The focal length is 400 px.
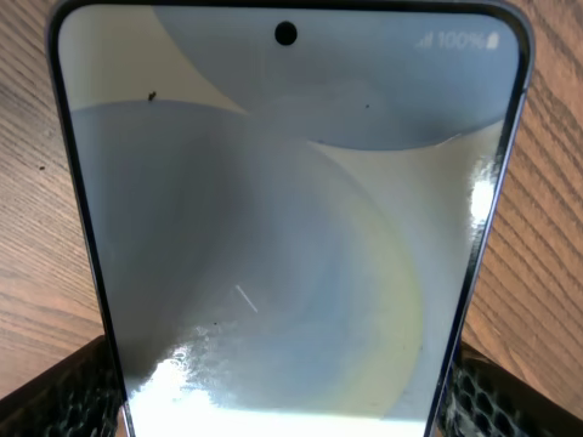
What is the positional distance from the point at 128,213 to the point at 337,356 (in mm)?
50

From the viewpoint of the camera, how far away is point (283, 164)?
0.216ft

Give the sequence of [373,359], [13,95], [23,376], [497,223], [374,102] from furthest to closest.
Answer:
[23,376], [497,223], [13,95], [373,359], [374,102]

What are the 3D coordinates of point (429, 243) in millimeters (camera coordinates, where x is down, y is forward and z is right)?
(4, 71, 25)

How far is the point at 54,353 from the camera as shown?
0.800ft

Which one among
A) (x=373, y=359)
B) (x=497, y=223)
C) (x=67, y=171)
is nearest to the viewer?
(x=373, y=359)

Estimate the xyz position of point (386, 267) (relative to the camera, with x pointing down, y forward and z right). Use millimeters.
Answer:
(9, 73, 17)

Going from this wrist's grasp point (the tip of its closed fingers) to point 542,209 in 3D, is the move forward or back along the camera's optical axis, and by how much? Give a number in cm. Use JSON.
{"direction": "forward", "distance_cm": 9.2}

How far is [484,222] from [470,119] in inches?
0.72

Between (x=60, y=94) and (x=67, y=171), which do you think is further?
(x=67, y=171)

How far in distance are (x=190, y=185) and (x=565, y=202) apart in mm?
187

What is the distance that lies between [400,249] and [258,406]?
4.9 cm

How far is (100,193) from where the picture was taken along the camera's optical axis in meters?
0.068

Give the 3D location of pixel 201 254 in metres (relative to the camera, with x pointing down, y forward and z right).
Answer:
(0.007, 0.072, -0.017)

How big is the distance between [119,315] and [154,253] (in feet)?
0.055

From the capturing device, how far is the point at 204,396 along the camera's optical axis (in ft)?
0.289

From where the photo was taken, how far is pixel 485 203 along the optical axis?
0.067 m

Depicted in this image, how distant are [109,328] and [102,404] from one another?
0.055 feet

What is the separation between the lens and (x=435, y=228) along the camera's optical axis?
6.9 cm

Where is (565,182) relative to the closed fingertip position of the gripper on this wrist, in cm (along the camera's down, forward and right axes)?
(-5.0, 8.2, 12.5)

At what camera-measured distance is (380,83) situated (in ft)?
0.198

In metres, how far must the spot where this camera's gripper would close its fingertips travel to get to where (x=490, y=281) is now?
0.167

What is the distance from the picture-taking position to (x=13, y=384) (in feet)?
0.868

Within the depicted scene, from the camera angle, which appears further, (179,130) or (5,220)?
(5,220)

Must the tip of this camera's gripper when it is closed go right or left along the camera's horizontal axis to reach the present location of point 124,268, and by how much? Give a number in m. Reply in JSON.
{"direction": "left", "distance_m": 0.030}

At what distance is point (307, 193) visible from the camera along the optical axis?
0.221 feet

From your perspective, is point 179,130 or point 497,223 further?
point 497,223
